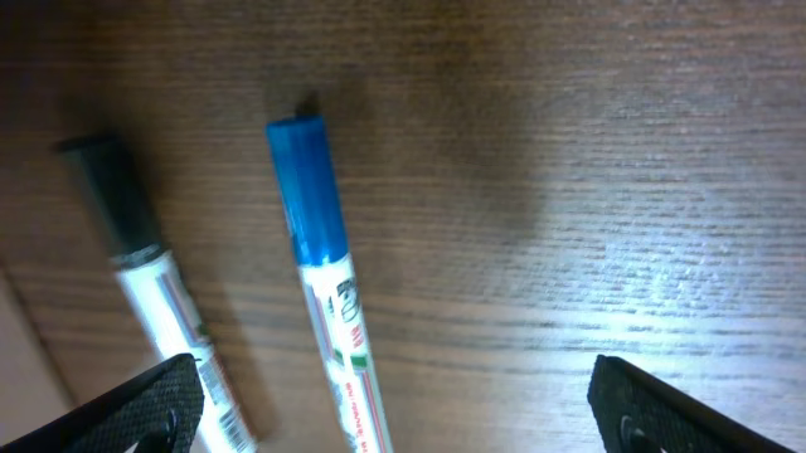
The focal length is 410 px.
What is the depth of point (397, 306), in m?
0.14
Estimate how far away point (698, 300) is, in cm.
12.1
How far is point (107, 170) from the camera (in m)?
0.12
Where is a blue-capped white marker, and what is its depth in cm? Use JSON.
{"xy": [297, 136], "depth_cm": 10.0}
